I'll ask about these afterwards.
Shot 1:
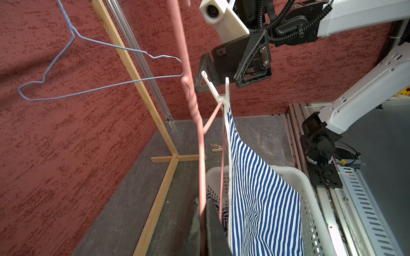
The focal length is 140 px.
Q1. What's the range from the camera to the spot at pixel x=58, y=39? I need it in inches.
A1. 18.6 inches.

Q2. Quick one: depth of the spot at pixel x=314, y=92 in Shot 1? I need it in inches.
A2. 25.7 inches.

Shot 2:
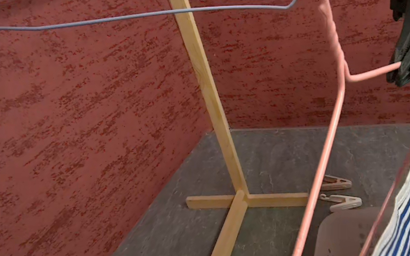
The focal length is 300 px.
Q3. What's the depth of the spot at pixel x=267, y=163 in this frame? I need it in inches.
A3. 28.6 inches.

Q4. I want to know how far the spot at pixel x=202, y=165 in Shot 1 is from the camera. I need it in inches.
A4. 3.7 inches.

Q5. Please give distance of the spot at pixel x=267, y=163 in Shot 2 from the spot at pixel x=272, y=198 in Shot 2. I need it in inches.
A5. 5.7 inches.

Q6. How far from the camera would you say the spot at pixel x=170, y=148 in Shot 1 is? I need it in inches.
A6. 24.0 inches.

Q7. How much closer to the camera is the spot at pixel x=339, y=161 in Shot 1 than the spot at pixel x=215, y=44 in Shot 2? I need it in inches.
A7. 17.0 inches.

